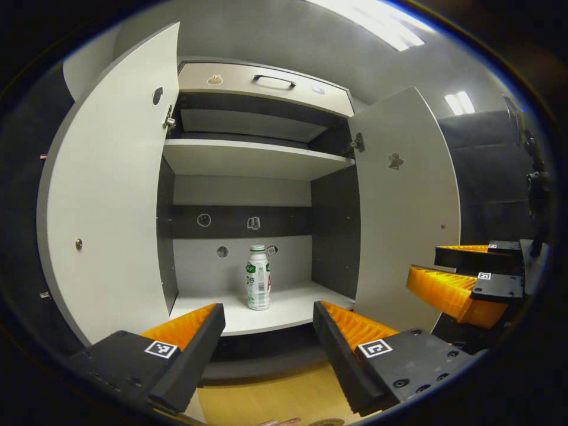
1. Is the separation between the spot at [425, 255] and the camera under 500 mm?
yes
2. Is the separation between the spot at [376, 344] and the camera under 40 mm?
no
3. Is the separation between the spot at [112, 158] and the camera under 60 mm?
no
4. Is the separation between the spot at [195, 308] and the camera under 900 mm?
yes
